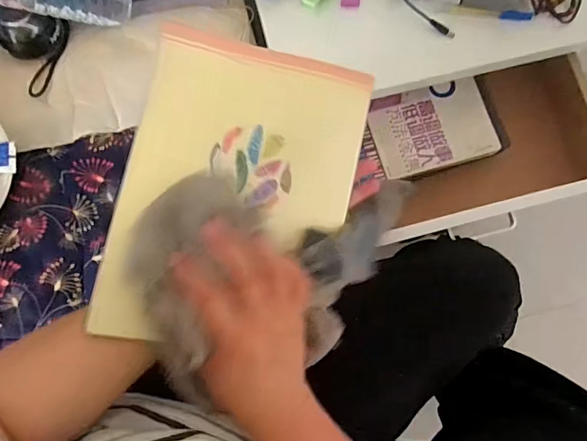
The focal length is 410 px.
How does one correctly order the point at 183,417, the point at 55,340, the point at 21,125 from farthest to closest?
the point at 21,125
the point at 183,417
the point at 55,340

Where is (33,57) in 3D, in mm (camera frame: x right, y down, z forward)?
(-333, -210, 533)

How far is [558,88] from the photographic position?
0.591m

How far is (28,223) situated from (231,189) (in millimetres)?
328

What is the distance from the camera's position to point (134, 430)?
1.067 feet

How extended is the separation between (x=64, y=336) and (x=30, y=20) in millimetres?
423

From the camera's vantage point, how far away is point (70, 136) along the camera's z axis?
53.1cm

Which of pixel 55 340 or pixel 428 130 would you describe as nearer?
pixel 55 340

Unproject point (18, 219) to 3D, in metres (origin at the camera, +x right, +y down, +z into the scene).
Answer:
(-0.334, -0.003, 0.516)

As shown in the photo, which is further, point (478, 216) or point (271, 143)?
point (478, 216)

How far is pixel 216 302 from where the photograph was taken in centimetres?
28.4

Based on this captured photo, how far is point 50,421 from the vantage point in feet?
0.943

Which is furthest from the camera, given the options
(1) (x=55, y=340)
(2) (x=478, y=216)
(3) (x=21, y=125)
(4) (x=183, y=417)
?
(3) (x=21, y=125)

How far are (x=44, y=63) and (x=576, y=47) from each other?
0.676 metres

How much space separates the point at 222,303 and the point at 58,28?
46.9 cm

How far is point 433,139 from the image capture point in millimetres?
565

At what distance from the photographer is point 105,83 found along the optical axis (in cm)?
53.8

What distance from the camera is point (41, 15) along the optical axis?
51.7cm

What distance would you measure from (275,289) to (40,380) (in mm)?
170

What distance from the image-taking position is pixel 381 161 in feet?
1.830

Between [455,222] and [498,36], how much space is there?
0.238 meters

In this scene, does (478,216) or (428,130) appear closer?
(478,216)

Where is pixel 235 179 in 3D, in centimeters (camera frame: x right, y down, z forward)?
(-4.8, -3.4, 34.1)
